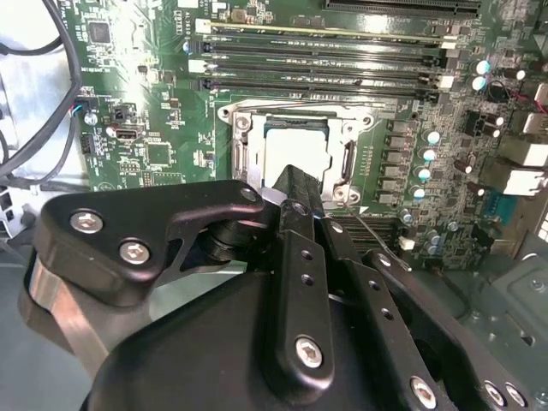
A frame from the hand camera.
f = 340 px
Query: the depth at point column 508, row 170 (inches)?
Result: The camera is separated from point column 508, row 170 by 8.7 inches.
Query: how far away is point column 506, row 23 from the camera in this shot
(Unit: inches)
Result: The distance from the camera to point column 506, row 23 is 8.2 inches.
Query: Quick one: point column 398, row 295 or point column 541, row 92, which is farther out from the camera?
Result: Of the two, point column 541, row 92 and point column 398, row 295, the farther is point column 541, row 92.
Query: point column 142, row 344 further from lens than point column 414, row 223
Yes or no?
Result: No.
